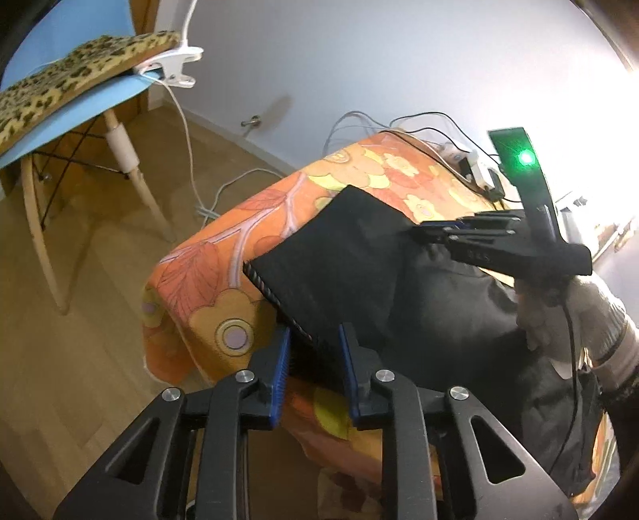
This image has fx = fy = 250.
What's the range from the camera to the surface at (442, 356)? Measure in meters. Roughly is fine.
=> That's 0.16 m.
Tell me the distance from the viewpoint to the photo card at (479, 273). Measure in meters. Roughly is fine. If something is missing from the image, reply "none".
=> none
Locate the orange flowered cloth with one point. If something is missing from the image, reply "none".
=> (224, 256)
